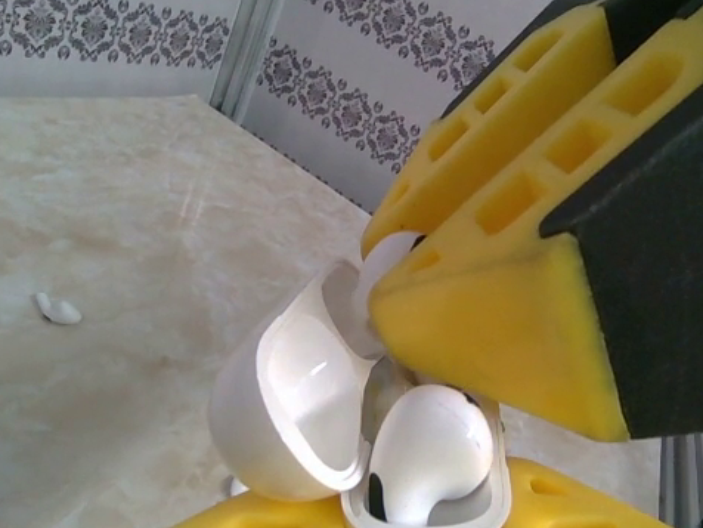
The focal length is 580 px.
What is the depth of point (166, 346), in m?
0.387
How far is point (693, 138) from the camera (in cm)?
6.2
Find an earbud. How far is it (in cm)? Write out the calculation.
Position in the image: (433, 447)
Edge pixels: (409, 524), (454, 389)
Size in pixels = sqrt((454 - 409)^2 + (524 - 389)^2) = 142 px
Actual size: about 1.7 cm
Distance from the camera = focal length * actual size / size in pixels = 580 * 1.7 / 142 = 6.9 cm
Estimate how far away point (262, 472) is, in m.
0.065
